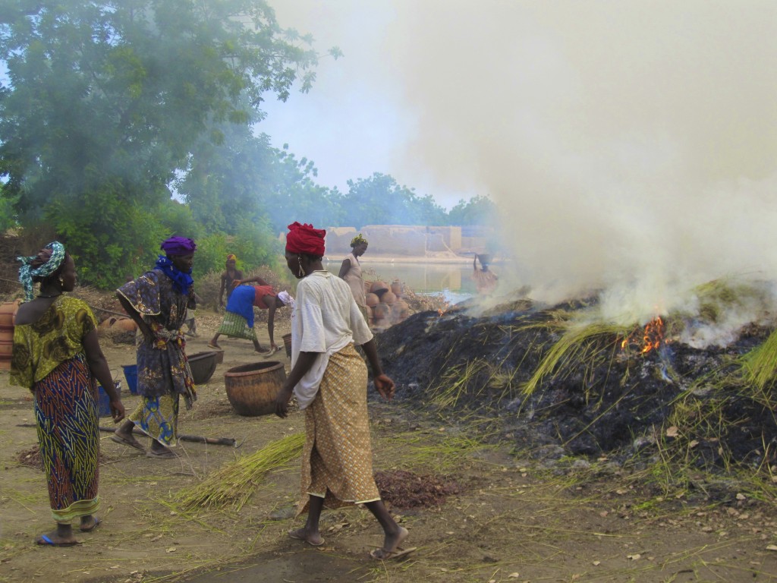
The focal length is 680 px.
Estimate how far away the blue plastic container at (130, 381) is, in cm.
761.7
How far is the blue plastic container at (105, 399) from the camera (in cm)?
713.7
